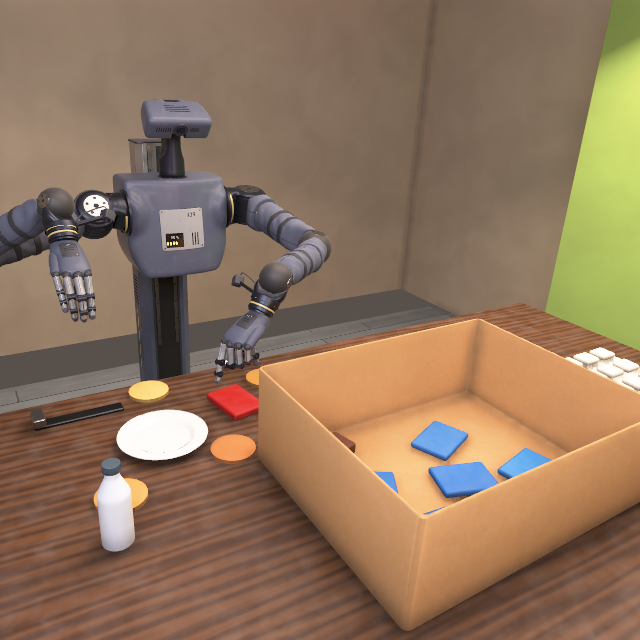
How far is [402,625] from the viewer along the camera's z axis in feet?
2.586

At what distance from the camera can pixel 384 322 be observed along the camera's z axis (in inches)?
147.38

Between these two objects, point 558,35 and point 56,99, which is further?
point 558,35

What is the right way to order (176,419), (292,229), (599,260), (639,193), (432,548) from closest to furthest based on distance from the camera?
(432,548) < (176,419) < (292,229) < (639,193) < (599,260)

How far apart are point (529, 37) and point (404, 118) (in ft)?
3.103

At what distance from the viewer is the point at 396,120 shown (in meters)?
3.829

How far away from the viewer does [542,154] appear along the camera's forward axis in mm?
3171

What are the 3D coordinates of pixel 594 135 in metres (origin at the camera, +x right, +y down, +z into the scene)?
(1.034, -0.695, 2.173)

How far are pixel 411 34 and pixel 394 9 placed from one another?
199mm

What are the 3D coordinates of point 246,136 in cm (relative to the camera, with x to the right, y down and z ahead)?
(-42.2, -105.5, 331.5)

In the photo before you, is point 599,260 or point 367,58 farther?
point 367,58

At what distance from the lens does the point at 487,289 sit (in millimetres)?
3662

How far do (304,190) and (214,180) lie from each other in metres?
2.033

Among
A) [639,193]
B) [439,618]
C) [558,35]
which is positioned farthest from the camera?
[558,35]

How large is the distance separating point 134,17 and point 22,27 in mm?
510

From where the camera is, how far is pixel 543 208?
10.565 feet

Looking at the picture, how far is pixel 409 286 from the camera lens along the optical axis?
430.5cm

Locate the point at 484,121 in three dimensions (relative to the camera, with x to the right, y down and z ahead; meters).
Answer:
(0.990, -1.195, 3.472)

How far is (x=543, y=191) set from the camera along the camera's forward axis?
320.3cm

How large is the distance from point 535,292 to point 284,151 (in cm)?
170.3

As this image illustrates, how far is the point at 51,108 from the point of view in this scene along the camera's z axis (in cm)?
275.1

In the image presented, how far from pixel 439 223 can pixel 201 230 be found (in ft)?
8.469

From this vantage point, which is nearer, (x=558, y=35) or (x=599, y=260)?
(x=599, y=260)
